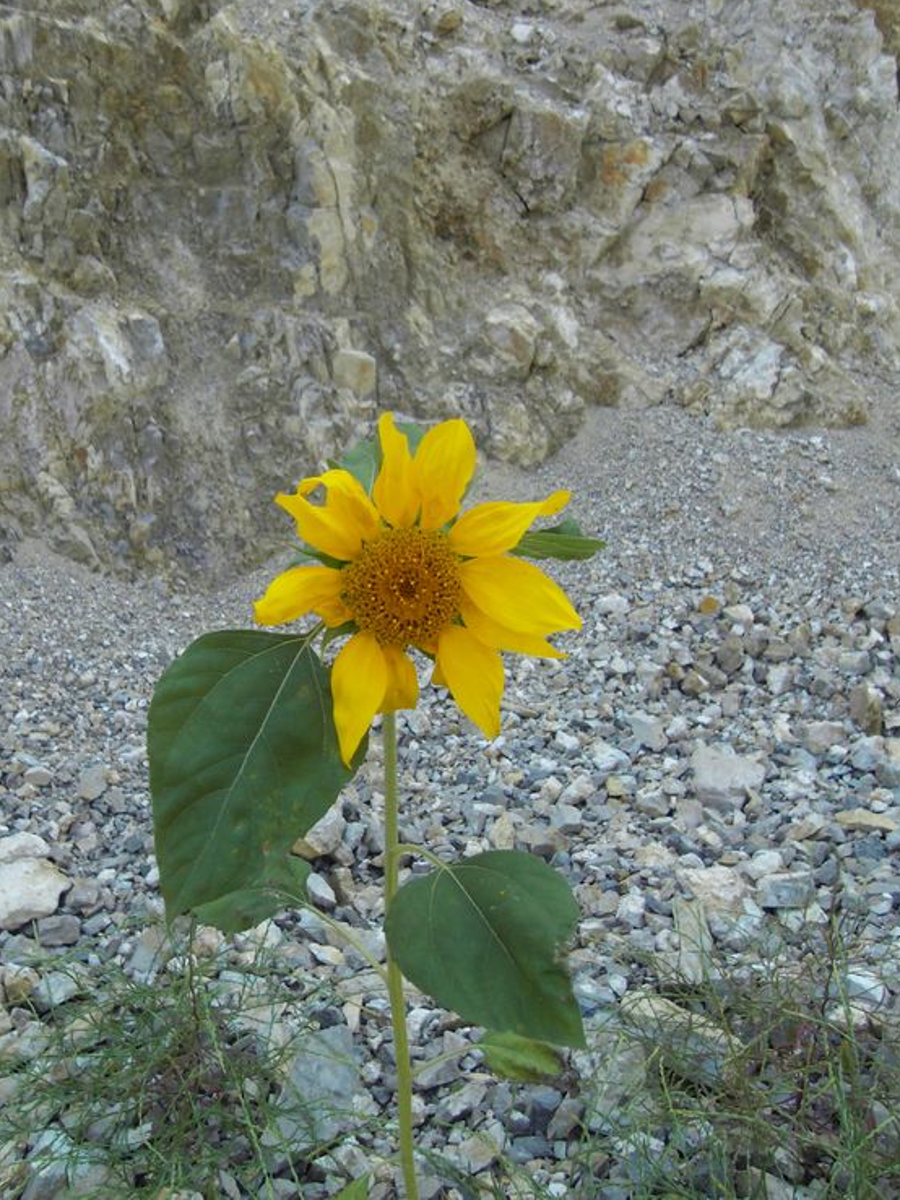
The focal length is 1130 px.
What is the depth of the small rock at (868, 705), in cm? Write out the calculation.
Endpoints: (866, 682), (866, 734)
Actual size ≈ 10.6 cm
Size in the image = 734 - 682 = 52 px
Depth = focal length · actual size / size in the image = 1130 · 10.6 / 52 = 230.3 cm
